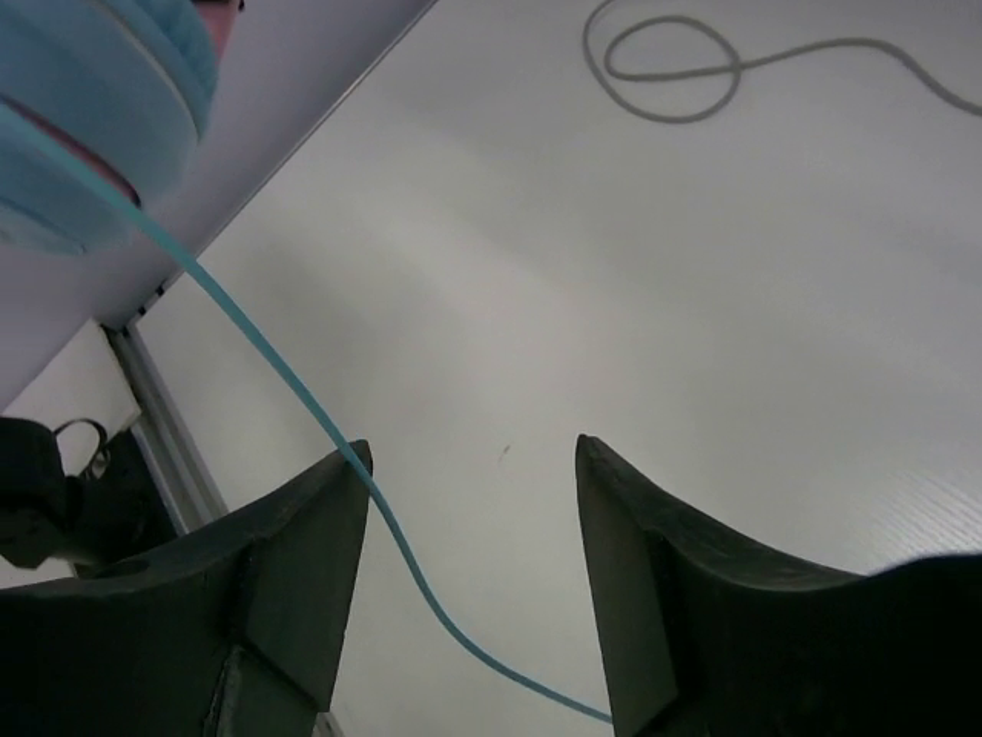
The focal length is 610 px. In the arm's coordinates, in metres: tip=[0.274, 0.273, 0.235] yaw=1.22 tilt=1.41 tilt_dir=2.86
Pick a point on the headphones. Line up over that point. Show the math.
Headphones: at (114, 77)
Spot straight below the gripper: (651, 593)
Error right in the image ≈ -0.024 m
Error up in the image ≈ 0.039 m
Image right, in the arm's axes = (cos(yaw), sin(yaw)) = (cos(1.22), sin(1.22)) = (0.344, 0.939)
Image up, in the arm's axes = (-sin(yaw), cos(yaw)) = (-0.939, 0.344)
Move = error right × image right + error up × image up = -0.024 × (0.344, 0.939) + 0.039 × (-0.939, 0.344) = (-0.045, -0.009) m
Goal = tip + move = (0.274, 0.273) + (-0.045, -0.009) = (0.229, 0.264) m
Distance to move = √((-0.045)² + (-0.009)²) = 0.046 m
Already lined up (within 0.02 m)? 0.046 ≥ 0.02, so no
